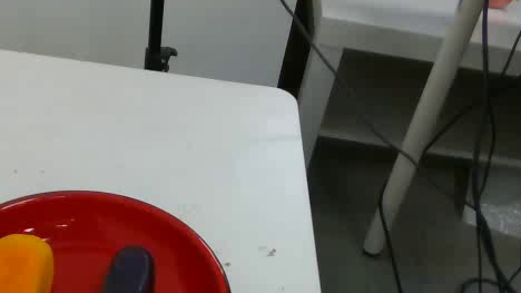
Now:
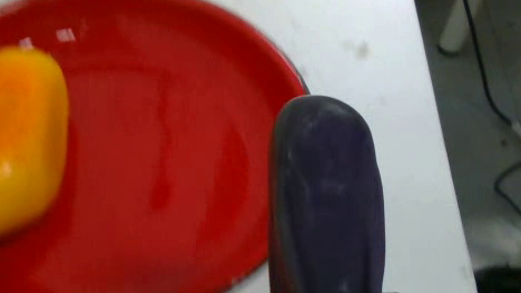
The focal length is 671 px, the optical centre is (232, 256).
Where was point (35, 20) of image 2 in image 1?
[36, 213]
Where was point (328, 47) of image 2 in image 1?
[248, 248]
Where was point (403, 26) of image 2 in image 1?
[303, 238]
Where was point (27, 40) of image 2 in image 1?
[28, 228]
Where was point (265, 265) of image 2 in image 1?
out of view
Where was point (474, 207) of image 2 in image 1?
out of view
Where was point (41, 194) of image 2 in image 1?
out of view
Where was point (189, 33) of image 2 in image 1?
[147, 232]
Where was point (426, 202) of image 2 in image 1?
out of view
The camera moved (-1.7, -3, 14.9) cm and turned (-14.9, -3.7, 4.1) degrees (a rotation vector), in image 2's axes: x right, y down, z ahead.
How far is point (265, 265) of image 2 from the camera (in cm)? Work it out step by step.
Match in image 1: out of view, so can't triangulate
Estimated depth ≈ 38.9 cm
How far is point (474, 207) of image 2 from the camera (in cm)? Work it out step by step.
Match in image 1: out of view, so can't triangulate
Estimated depth ≈ 111.8 cm
